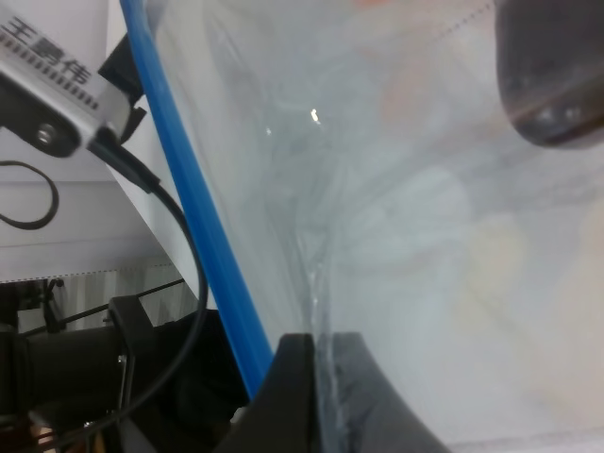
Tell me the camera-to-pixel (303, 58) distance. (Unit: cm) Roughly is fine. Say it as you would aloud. thirty-eight centimetres
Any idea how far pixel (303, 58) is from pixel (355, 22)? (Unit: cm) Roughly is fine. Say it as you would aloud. five centimetres
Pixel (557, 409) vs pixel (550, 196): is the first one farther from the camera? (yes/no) no
